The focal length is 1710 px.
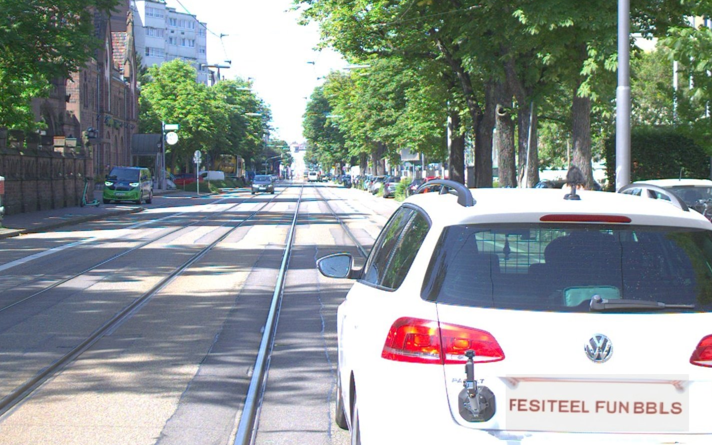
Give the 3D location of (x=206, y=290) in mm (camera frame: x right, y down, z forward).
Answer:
(-1881, 851, 21491)

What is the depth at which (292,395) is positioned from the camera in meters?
12.0

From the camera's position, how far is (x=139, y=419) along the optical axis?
1073cm

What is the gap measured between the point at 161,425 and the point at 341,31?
167ft

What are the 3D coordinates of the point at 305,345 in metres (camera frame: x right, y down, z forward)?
(-0.44, 1.07, 14.98)

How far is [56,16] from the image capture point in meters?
56.2

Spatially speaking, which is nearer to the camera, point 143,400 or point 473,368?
point 473,368

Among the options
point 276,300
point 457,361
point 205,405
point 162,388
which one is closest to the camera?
point 457,361

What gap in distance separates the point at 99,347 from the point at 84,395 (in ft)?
12.6

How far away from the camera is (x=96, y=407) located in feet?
36.0

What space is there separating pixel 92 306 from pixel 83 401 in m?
7.66

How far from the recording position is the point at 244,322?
17.1 meters

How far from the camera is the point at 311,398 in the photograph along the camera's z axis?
38.1 ft

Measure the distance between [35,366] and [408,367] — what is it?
25.0ft

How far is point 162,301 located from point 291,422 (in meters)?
9.50

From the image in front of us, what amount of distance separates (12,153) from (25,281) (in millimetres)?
31132

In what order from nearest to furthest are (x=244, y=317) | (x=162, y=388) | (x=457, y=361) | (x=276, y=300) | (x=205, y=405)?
1. (x=457, y=361)
2. (x=205, y=405)
3. (x=162, y=388)
4. (x=244, y=317)
5. (x=276, y=300)

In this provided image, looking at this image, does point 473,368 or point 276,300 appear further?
point 276,300

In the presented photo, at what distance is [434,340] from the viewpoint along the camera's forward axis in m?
6.11

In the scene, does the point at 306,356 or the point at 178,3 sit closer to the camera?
the point at 306,356

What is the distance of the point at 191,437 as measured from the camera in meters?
9.96

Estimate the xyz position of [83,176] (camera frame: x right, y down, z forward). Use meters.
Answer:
(-11.46, -1.91, 71.62)

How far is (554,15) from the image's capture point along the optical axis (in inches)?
1397
